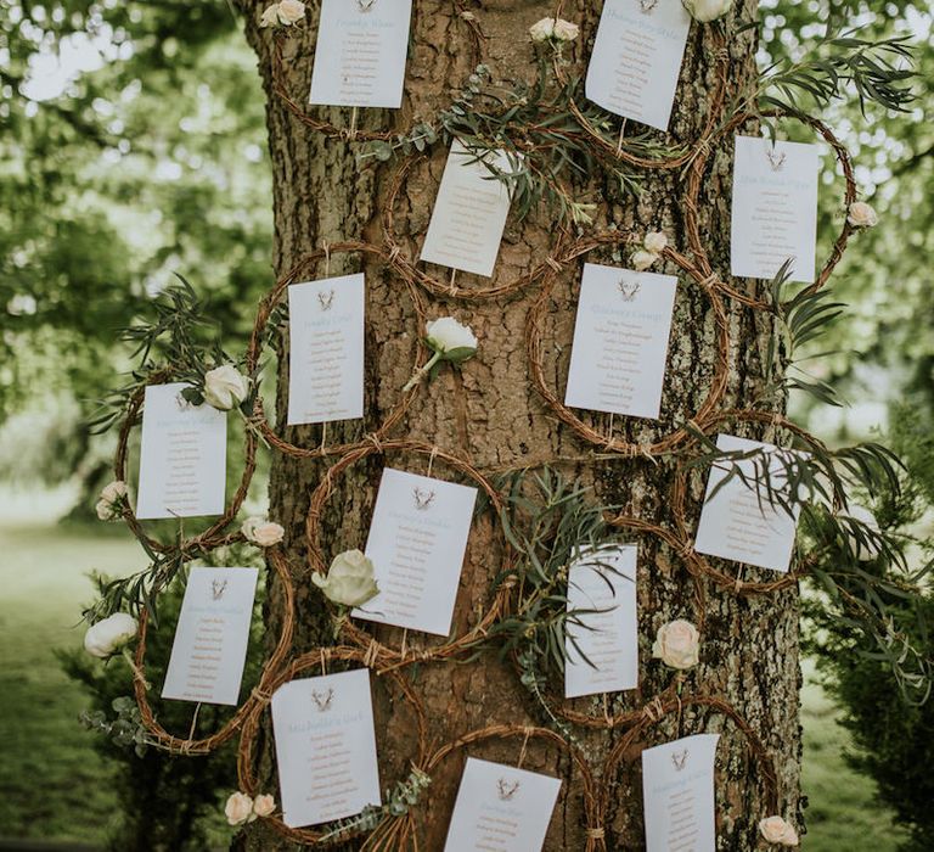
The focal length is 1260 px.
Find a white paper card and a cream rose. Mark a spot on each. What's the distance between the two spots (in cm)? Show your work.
White paper card: at (417, 550), depth ≈ 170.0 cm
Cream rose: at (348, 579), depth ≈ 161.0 cm
Difference across the image ≈ 9.0 cm
Depth difference = 170.0 - 161.0 = 9.0 cm
Distance = √(difference across the image² + depth difference²) = √(9.0² + 9.0²) = 12.7 cm
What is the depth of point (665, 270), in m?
1.767
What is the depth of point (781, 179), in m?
1.803
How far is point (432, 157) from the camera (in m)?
1.736
